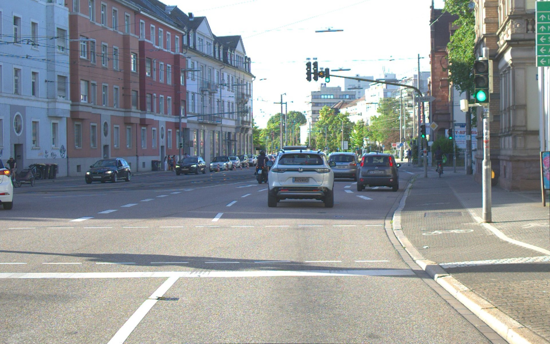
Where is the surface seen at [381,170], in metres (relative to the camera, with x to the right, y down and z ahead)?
(4.25, 0.10, 38.52)

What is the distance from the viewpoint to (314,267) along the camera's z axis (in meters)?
12.7

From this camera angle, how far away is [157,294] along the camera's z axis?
1035 centimetres

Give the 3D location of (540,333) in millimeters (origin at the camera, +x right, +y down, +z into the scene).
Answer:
(2168, 1324, 7942)

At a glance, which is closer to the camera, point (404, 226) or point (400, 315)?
point (400, 315)

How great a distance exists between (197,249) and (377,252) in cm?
274

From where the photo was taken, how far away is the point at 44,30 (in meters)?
68.0

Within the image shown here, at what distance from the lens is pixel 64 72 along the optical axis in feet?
229

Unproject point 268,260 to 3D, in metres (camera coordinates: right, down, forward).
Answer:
(-0.07, 1.27, 13.69)

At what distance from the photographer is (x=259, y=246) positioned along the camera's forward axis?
15470 millimetres

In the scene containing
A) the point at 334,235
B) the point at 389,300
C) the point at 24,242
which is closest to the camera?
the point at 389,300

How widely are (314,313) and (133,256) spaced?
5217 millimetres

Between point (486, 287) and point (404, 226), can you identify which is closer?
point (486, 287)

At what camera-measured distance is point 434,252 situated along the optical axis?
14.8 m

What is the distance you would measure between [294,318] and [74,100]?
64290 millimetres

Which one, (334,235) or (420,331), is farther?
(334,235)

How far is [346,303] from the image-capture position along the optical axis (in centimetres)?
999

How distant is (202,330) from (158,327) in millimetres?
387

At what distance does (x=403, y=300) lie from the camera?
10191 mm

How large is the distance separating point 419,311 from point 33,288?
4168 millimetres

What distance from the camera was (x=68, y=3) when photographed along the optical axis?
70532mm

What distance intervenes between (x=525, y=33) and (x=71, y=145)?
45821 millimetres

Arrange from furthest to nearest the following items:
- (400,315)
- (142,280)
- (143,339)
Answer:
1. (142,280)
2. (400,315)
3. (143,339)
